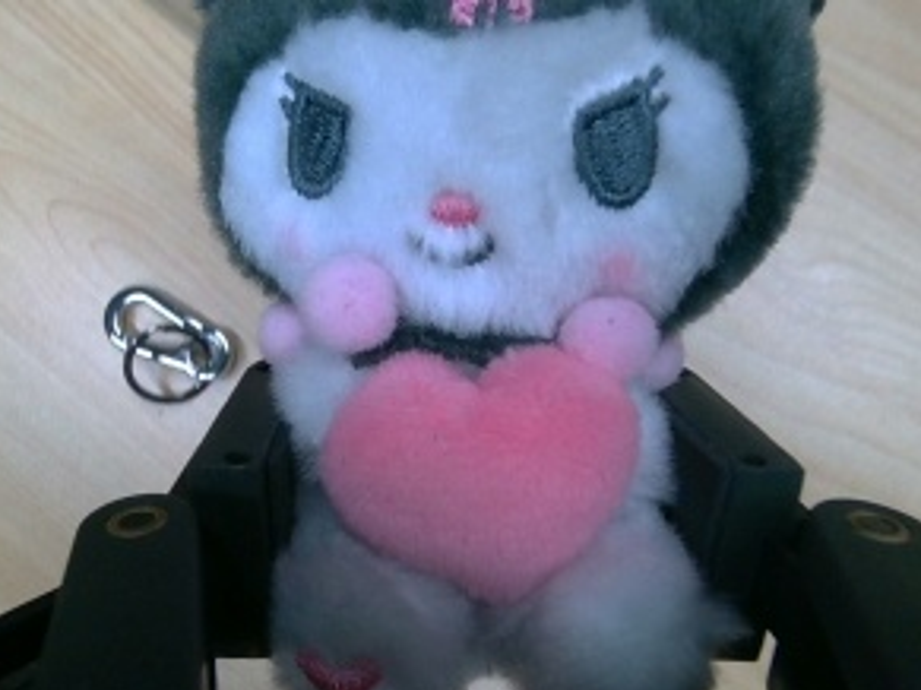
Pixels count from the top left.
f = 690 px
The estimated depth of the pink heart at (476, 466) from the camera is 0.073 m.
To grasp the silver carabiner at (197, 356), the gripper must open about 0.045 m.
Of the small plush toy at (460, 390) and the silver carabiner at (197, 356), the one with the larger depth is the silver carabiner.
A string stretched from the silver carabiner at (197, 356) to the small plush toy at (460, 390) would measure 0.185 m.
